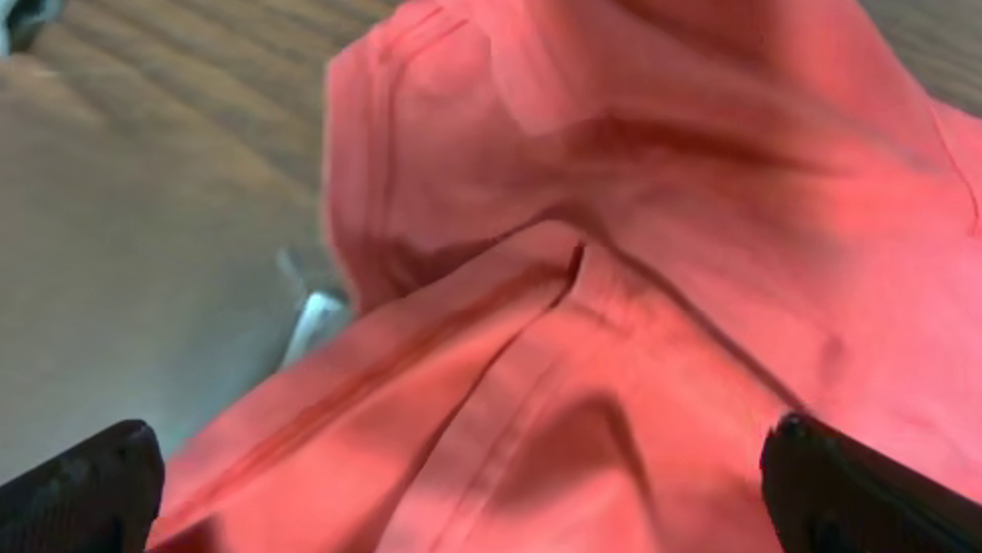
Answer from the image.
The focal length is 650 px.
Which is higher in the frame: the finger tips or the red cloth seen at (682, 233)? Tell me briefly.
The red cloth seen at (682, 233) is higher in the frame.
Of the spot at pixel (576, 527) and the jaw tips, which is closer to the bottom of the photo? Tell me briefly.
The spot at pixel (576, 527) is nearer the bottom of the photo than the jaw tips.
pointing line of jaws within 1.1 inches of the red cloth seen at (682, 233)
no
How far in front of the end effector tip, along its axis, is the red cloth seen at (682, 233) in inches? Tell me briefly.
About 4.2 inches along the axis.
